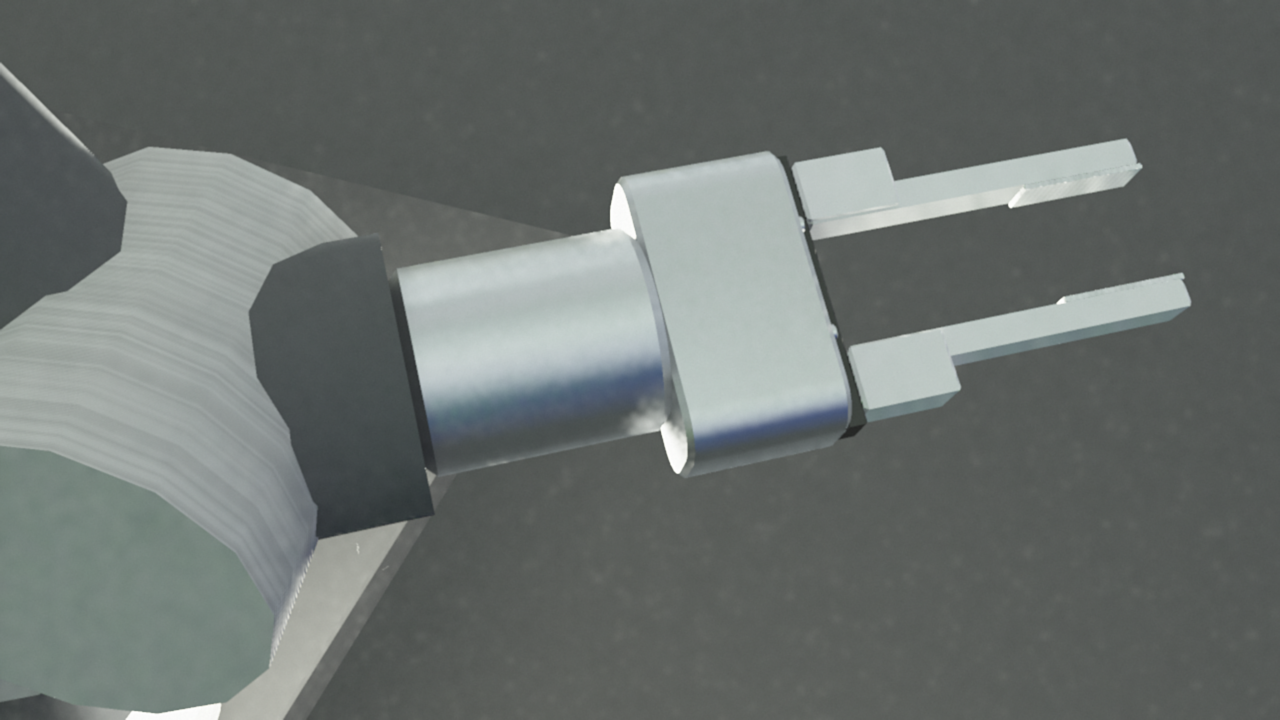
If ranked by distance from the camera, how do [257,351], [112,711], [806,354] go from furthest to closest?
1. [112,711]
2. [806,354]
3. [257,351]

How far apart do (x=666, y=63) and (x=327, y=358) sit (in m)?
2.71

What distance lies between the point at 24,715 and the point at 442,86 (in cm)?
236.2

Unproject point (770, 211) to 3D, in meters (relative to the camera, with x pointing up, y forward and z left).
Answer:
(0.043, 0.387, -0.038)

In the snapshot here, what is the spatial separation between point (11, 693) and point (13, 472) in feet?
1.12

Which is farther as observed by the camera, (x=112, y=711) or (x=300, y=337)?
(x=112, y=711)

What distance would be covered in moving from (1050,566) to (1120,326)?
5.410 feet

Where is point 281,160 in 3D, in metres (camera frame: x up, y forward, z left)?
(0.393, 2.656, 0.707)

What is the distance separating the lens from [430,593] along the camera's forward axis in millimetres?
1898

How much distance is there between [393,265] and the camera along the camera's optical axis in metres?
0.99

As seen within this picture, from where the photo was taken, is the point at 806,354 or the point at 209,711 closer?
the point at 806,354

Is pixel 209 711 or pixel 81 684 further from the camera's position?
pixel 209 711

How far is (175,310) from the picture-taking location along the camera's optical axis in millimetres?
332

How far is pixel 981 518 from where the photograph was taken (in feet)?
6.66

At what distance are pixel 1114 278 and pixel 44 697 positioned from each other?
218.1 centimetres

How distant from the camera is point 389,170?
2.64m

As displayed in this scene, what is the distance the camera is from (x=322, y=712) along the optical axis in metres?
1.75

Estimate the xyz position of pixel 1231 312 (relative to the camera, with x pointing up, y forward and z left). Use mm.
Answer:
(85, 2398, -1053)

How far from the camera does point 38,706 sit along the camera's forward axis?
631 mm

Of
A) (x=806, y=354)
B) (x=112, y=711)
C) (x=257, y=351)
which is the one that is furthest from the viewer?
(x=112, y=711)

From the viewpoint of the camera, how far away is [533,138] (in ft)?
8.98

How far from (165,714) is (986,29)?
2.82m

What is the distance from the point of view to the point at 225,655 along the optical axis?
1.111 ft
